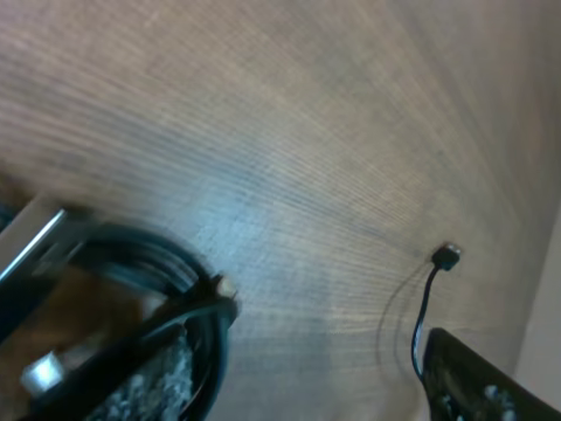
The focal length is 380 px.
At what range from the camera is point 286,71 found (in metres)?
0.133

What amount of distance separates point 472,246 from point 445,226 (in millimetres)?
75

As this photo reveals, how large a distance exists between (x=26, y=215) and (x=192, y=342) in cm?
5.4

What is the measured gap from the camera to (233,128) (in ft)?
0.401

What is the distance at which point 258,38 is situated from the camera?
122mm

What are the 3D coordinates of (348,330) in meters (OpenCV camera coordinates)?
(0.036, 0.063, 0.197)

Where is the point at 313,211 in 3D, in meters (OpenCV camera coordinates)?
(0.014, 0.000, 0.158)

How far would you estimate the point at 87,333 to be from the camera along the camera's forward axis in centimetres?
10.3

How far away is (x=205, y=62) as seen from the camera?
11.1 cm

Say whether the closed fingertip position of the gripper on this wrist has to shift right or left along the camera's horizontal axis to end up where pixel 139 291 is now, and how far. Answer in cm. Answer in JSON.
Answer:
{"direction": "left", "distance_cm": 4.7}

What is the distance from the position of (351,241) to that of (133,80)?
120 millimetres

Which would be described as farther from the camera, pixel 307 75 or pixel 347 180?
pixel 347 180

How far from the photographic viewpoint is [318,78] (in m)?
0.145

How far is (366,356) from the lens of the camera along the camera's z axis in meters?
0.217

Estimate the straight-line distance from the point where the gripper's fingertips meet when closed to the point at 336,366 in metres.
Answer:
0.113

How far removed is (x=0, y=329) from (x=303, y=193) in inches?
3.96

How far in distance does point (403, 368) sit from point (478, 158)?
170 mm

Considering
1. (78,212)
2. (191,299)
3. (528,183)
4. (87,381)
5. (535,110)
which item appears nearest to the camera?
(87,381)

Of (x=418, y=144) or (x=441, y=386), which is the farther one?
(x=418, y=144)

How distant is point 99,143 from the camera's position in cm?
9.6

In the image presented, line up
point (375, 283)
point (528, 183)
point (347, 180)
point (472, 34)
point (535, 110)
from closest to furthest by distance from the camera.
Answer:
1. point (347, 180)
2. point (375, 283)
3. point (472, 34)
4. point (535, 110)
5. point (528, 183)

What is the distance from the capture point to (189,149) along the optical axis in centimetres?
11.3

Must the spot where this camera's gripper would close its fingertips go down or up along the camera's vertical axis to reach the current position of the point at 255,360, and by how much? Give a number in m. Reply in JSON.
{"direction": "down", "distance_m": 0.025}

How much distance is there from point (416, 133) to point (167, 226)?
0.500 ft

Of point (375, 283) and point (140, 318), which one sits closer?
point (140, 318)

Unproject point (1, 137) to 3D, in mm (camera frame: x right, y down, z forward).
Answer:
(-58, -15, 83)

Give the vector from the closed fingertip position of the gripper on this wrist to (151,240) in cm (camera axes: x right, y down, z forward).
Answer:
(-4.3, -2.6, 1.5)
